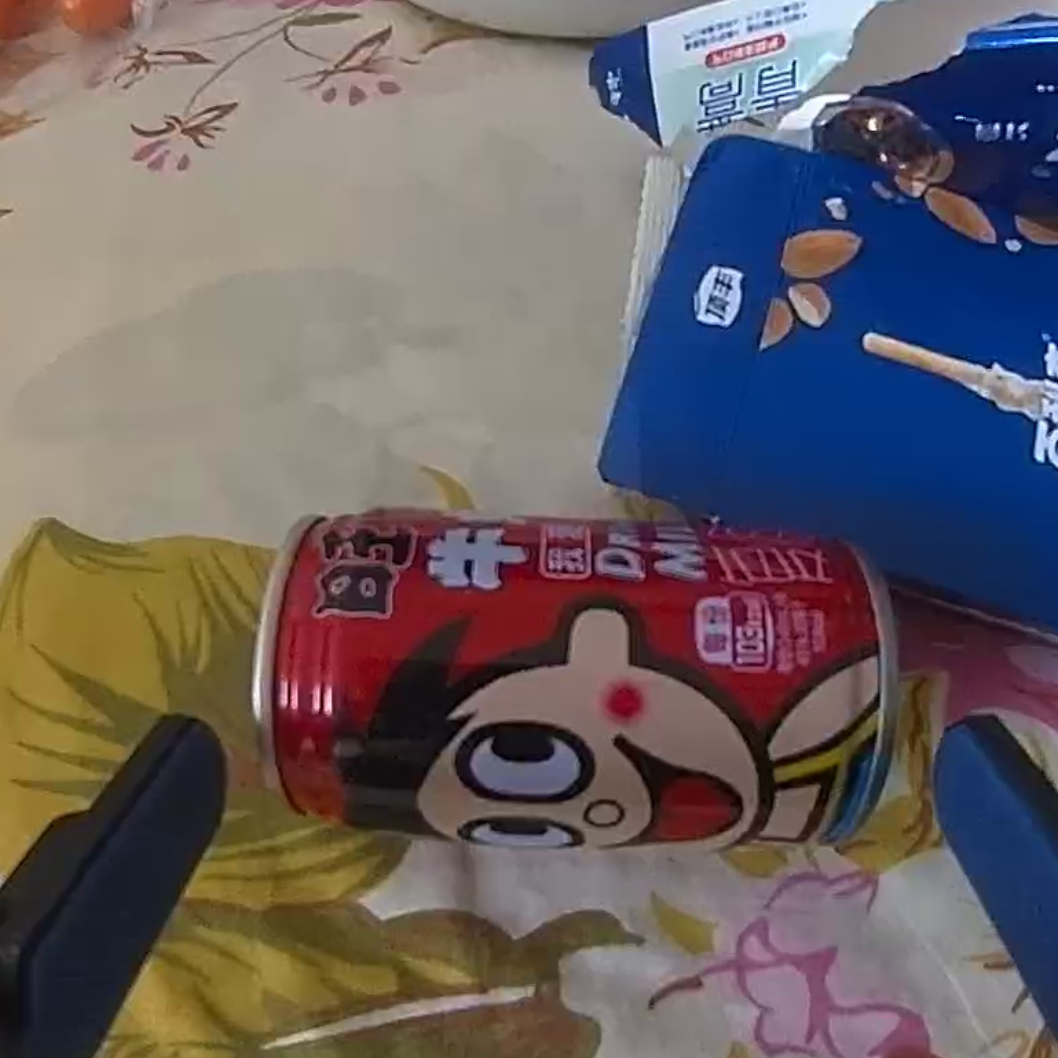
farther one between the glossy red metal can and the floral cloth worktop: the floral cloth worktop
grip width for the glossy red metal can: 46 mm
